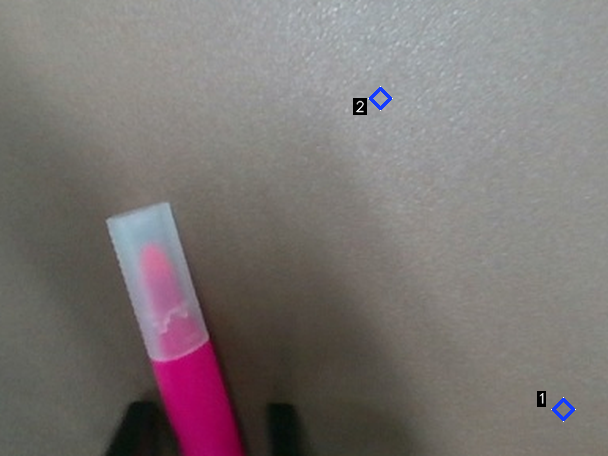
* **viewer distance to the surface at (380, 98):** 0.142 metres
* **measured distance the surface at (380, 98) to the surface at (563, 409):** 0.089 metres
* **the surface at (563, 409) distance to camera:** 0.158 metres
